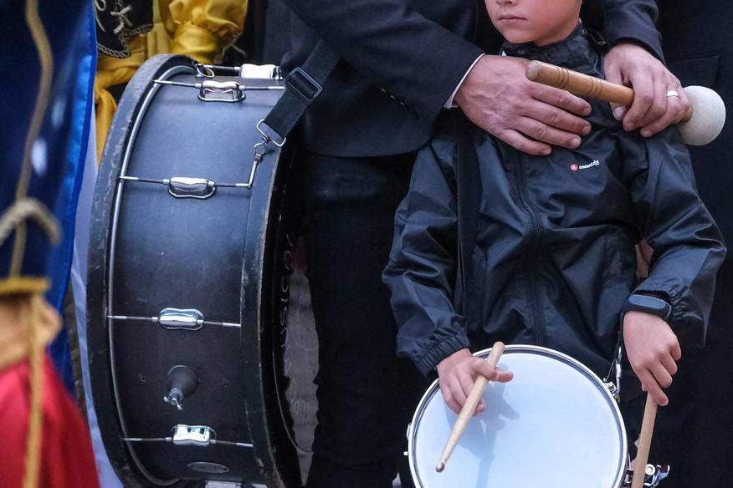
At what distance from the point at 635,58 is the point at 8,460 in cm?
386

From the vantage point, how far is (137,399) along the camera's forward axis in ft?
22.1

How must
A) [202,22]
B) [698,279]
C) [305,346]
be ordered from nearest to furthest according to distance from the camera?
[698,279], [305,346], [202,22]

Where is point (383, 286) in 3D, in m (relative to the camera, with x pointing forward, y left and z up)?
(6.77, -0.03, -0.07)

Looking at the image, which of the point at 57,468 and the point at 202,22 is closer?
the point at 57,468

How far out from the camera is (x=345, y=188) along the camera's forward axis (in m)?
6.74

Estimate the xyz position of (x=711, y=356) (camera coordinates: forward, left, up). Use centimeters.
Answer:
(781, -69, -23)

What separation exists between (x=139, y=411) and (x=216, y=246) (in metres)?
0.37

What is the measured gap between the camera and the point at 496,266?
617 centimetres

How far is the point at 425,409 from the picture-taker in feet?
19.8

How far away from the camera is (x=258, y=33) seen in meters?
10.1

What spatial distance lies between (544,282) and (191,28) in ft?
8.98

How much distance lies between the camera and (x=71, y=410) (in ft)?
9.50

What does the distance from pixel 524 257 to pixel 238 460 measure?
0.79 metres

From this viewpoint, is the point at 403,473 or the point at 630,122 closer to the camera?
the point at 630,122

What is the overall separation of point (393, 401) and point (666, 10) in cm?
132

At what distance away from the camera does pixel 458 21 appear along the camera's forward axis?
672cm

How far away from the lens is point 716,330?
781 centimetres

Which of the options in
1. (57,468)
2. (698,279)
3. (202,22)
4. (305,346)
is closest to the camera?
(57,468)

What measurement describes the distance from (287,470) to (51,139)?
4.00 metres

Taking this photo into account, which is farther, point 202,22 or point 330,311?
point 202,22

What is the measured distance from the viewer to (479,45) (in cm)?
676

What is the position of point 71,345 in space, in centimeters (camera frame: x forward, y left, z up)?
(672, 51, -18)
